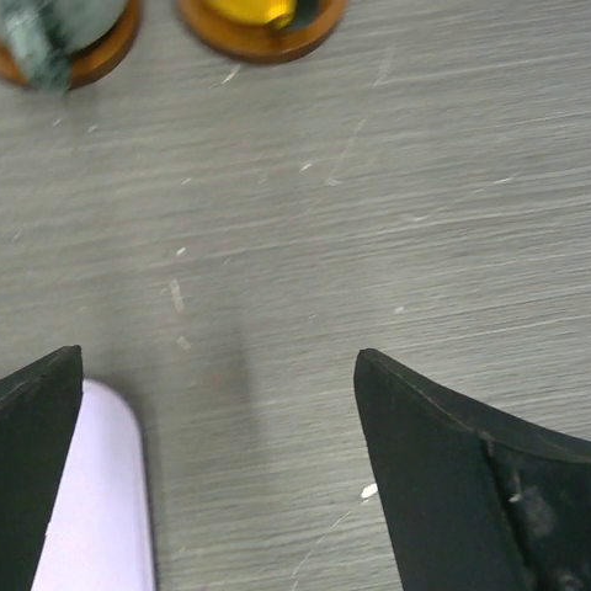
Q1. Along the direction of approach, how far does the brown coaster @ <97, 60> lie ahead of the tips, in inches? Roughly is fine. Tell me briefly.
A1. 8 in along the approach axis.

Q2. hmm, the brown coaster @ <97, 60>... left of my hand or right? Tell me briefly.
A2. Easy: left.

